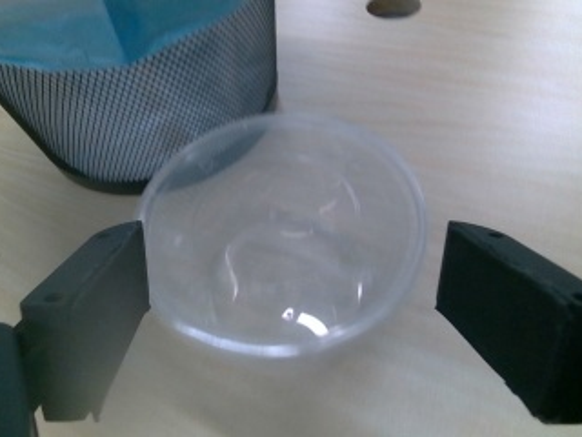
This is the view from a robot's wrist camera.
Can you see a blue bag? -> Yes
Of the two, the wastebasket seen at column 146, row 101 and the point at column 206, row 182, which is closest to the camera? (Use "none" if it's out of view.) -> The closer one is the wastebasket seen at column 146, row 101.
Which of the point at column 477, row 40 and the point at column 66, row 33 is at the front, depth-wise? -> The point at column 66, row 33 sits closer.
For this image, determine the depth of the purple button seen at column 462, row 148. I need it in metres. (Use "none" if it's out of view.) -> none
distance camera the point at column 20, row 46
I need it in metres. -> Approximately 0.143 m.
